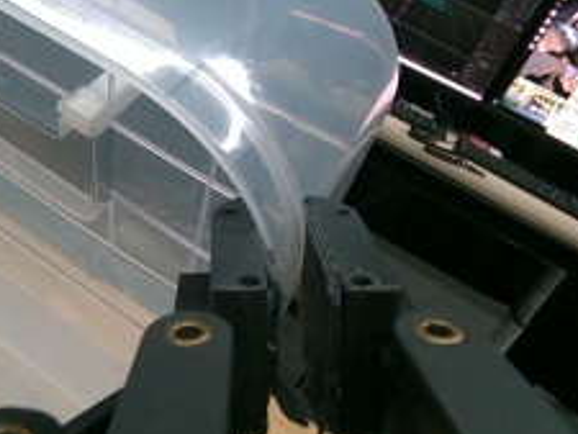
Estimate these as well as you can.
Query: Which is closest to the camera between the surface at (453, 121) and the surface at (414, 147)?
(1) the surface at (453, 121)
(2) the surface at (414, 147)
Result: (2) the surface at (414, 147)
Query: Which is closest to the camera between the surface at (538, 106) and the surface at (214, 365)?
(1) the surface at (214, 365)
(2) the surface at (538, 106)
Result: (1) the surface at (214, 365)
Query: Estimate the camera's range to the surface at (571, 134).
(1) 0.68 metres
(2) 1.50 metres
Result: (2) 1.50 metres
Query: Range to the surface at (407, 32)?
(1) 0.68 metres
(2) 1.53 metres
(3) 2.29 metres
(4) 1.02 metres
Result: (2) 1.53 metres
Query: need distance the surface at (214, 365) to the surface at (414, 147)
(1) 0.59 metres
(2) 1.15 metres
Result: (2) 1.15 metres
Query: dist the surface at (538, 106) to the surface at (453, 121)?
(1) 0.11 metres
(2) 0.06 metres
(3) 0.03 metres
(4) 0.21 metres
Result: (4) 0.21 metres
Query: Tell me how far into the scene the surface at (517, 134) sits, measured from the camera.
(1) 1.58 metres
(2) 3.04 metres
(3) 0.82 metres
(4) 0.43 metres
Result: (1) 1.58 metres
